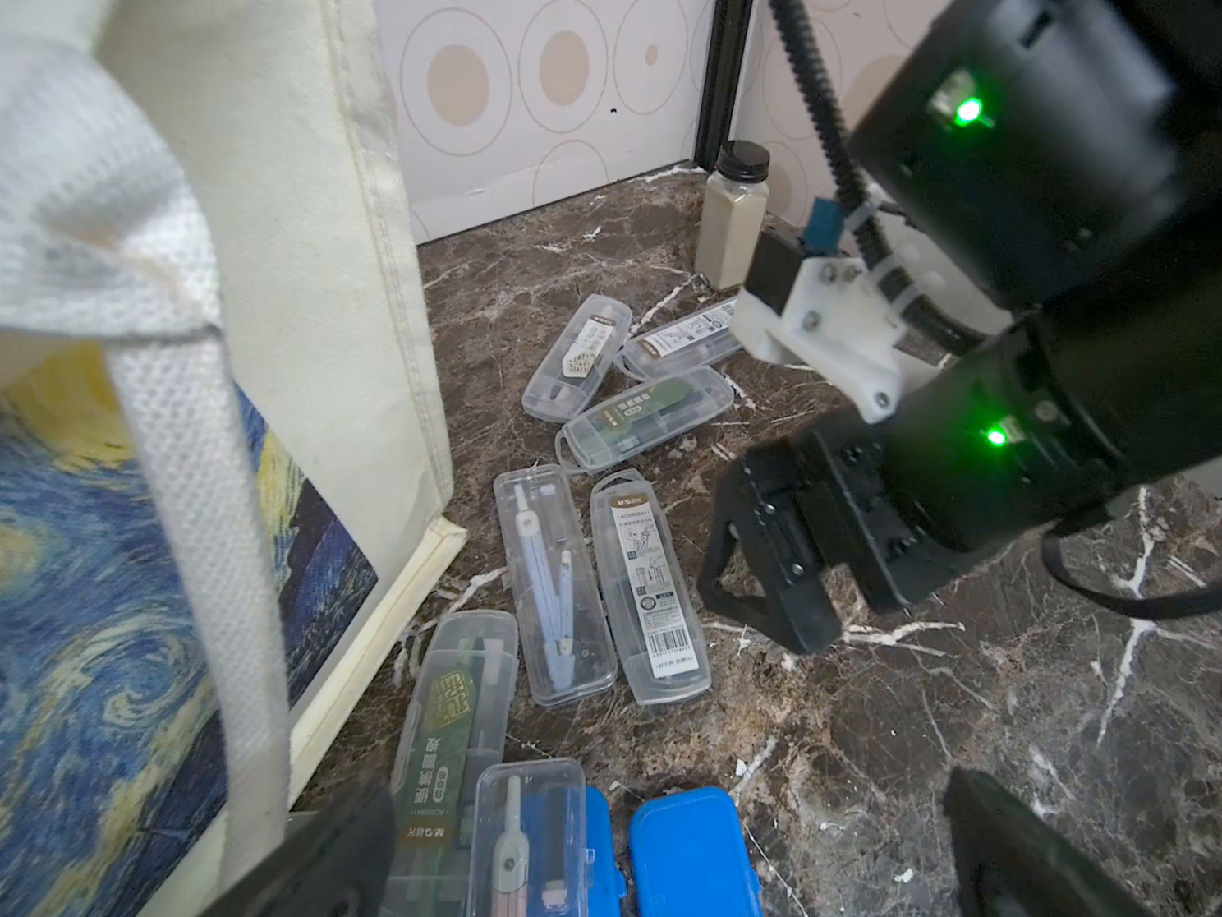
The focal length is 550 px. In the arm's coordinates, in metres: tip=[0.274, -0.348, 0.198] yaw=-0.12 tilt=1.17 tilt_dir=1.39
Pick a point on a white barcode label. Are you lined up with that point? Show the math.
White barcode label: pixel (661, 618)
Spot straight below the gripper: (614, 907)
Error right in the image: about 0.018 m
Error up in the image: about 0.119 m
Image right, in the arm's axes = (cos(yaw), sin(yaw)) = (cos(-0.12), sin(-0.12)) = (0.993, -0.120)
Image up, in the arm's axes = (-sin(yaw), cos(yaw)) = (0.120, 0.993)
Move = error right * image right + error up * image up = 0.018 * (0.993, -0.120) + 0.119 * (0.120, 0.993) = (0.032, 0.116) m
Target = tip + move = (0.274, -0.348) + (0.032, 0.116) = (0.306, -0.232) m
Length of the move = sqrt(0.032^2 + 0.116^2) = 0.120 m
Lined up (within 0.02 m)? 0.120 >= 0.02, so no
